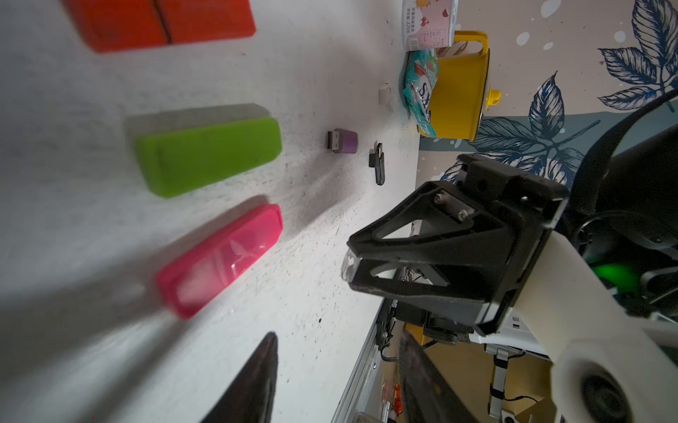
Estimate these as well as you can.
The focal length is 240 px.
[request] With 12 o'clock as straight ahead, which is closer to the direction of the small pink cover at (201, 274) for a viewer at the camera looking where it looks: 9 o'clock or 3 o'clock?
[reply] 9 o'clock
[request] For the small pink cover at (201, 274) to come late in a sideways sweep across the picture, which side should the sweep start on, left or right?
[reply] right
